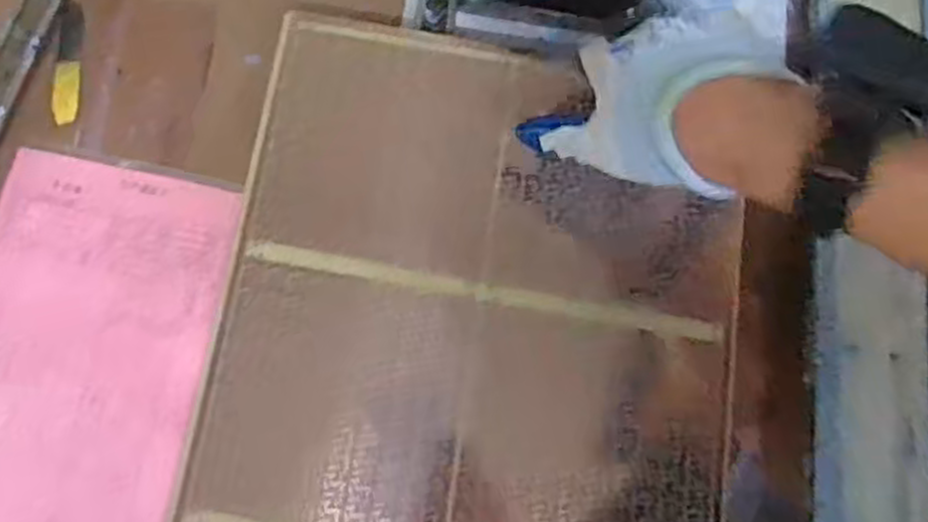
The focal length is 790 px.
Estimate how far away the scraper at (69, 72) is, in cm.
62.4
